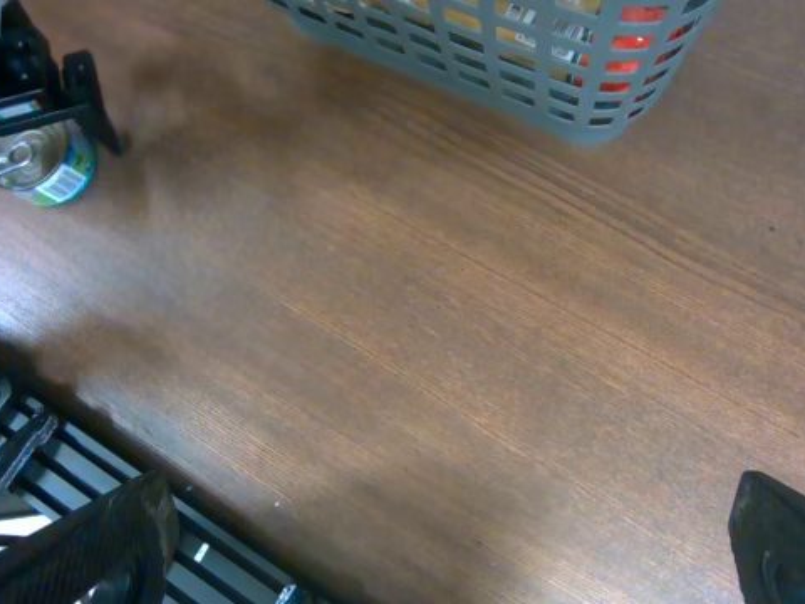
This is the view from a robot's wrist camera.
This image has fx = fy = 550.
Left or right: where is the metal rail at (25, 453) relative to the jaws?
Left
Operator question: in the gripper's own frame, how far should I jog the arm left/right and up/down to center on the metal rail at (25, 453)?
Left by 31.0 cm / down by 19.0 cm
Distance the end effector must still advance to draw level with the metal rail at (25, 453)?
Roughly 23.2 cm
